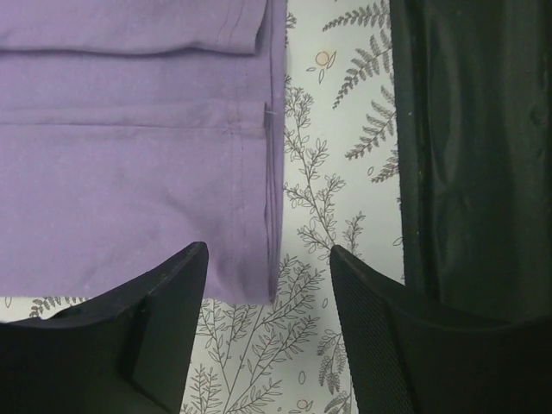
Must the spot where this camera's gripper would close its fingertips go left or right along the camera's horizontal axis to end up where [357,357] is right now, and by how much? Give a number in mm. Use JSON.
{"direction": "right", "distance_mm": 28}

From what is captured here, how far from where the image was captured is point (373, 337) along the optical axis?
3.30 inches

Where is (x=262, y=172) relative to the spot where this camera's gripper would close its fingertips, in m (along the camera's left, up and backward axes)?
(0.002, 0.039, -0.042)

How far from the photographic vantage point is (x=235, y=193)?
194 millimetres

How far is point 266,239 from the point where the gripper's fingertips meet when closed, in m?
0.04

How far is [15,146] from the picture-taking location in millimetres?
198

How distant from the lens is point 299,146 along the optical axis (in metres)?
0.19

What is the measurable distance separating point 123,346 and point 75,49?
7.52 inches

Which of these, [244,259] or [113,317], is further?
[244,259]

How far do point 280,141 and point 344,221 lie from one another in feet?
0.19

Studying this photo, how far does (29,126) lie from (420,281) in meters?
0.24

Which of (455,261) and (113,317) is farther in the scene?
(455,261)

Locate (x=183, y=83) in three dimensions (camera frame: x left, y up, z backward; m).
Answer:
(0.049, 0.072, -0.192)

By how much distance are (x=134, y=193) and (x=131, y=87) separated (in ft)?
0.20

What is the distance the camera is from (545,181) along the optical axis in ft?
0.61

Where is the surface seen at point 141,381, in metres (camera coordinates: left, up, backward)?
(0.029, -0.039, -0.075)

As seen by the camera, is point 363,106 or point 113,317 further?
point 363,106

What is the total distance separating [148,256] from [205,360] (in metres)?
0.07

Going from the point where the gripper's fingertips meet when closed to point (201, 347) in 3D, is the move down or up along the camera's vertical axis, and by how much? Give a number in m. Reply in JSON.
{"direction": "down", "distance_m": 0.064}

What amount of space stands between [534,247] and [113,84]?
0.26 m

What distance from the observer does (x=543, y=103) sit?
0.18 m

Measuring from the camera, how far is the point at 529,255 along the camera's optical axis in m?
0.19

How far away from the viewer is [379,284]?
0.316ft

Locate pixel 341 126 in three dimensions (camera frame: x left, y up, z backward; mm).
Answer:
(-41, 47, -189)

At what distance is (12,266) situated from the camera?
0.665 feet
